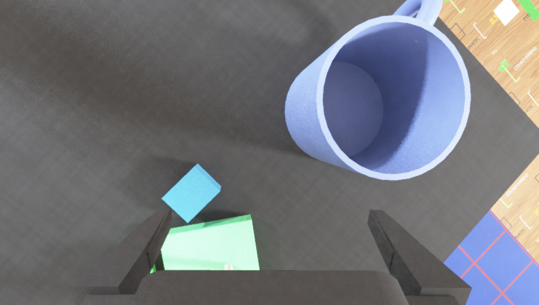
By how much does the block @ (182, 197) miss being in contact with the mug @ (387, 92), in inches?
2.5 inches.
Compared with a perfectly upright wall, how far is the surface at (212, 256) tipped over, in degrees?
90°.
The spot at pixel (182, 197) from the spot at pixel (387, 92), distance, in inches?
6.4 inches.
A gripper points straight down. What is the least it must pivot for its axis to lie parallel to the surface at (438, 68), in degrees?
0°.
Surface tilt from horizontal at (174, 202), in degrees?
0°.
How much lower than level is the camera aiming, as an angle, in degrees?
82°.
